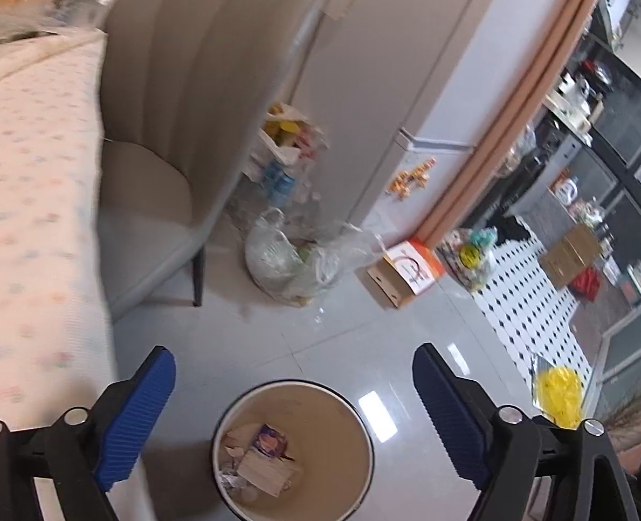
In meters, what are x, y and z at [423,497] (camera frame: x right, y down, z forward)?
(0.340, 0.735, 0.807)

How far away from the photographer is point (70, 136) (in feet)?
0.601

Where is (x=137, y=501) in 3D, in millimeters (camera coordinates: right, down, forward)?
(-74, 102, 95)

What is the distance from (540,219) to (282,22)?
271.1cm

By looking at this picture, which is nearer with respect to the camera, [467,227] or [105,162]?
[105,162]

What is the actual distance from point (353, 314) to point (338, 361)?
0.199 metres

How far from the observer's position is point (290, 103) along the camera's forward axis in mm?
1140

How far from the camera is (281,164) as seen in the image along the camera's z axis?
3.052ft

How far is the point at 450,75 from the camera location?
67.5 cm

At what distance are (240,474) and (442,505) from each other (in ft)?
2.413

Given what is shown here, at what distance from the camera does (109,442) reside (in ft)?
0.191

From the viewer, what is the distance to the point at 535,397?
123.6 cm

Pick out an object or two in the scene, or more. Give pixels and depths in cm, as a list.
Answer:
- floor-standing bin (293,457): 59.1 cm

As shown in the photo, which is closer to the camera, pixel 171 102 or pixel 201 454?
pixel 171 102

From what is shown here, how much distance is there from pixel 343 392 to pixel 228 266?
546 millimetres

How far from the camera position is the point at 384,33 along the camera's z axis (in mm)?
755

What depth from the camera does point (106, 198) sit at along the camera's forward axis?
0.507 m

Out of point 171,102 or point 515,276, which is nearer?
point 171,102
